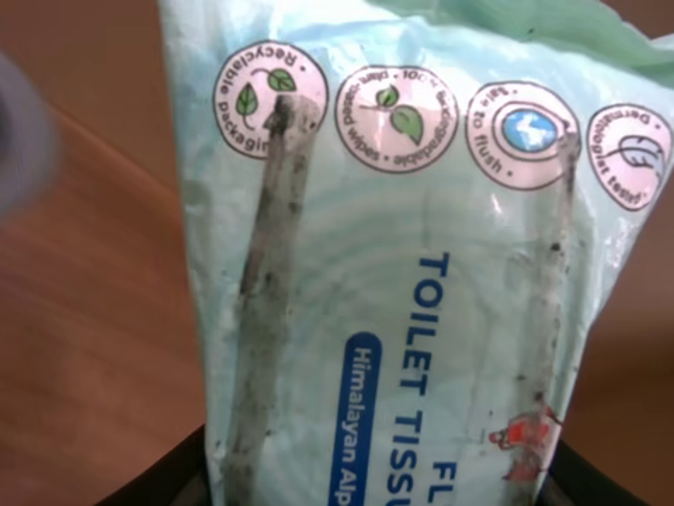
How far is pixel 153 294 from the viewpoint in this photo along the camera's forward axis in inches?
23.70

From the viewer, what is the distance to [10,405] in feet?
1.463

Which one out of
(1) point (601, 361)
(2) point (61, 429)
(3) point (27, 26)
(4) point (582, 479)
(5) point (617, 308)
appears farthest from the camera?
(1) point (601, 361)

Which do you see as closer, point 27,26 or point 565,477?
point 565,477

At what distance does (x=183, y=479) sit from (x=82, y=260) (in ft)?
1.858

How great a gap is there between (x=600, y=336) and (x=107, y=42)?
90.9 cm

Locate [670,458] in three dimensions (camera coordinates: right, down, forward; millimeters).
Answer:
(666, 412, 847)

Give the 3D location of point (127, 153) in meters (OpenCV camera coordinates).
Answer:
(-0.295, -0.140, 0.669)

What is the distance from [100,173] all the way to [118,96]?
10.4 centimetres

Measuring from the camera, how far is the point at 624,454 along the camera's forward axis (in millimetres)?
910

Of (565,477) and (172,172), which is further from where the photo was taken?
(172,172)

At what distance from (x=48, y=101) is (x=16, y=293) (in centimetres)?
27.4

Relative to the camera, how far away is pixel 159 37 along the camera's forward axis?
542 millimetres

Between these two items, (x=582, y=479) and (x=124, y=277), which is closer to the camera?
(x=582, y=479)

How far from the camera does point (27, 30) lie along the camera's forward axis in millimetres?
560

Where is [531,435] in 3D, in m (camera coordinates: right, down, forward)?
(0.029, 0.027, 0.065)

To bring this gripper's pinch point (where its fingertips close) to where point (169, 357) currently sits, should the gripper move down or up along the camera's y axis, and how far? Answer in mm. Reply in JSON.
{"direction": "down", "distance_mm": 95}

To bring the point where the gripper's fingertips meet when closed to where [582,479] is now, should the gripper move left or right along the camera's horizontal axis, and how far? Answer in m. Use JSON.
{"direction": "right", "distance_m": 0.025}

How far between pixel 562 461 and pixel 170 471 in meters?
0.055

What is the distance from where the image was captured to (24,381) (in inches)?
18.21

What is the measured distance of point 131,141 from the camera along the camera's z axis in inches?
25.68

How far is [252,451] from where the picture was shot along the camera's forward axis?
0.063 meters

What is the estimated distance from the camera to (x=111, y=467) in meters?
0.478

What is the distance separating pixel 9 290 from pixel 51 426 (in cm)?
14.5

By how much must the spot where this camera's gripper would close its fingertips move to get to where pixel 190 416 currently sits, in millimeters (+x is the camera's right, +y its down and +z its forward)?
(-182, 162, 466)

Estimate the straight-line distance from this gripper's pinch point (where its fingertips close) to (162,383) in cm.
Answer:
52.1

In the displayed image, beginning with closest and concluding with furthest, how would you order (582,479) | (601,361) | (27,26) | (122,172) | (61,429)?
(582,479), (61,429), (27,26), (122,172), (601,361)
